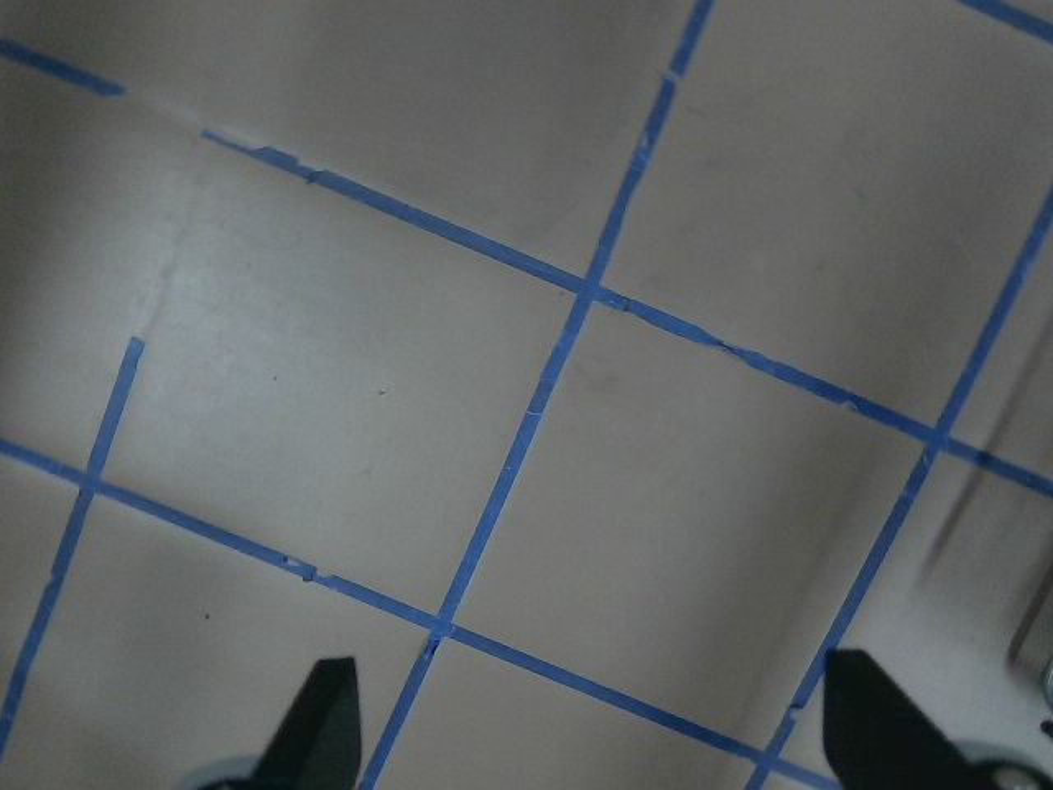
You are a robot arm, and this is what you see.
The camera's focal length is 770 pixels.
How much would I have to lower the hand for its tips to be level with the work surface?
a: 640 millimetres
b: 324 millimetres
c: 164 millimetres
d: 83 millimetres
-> b
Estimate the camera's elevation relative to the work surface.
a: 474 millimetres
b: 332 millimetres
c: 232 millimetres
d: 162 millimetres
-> a
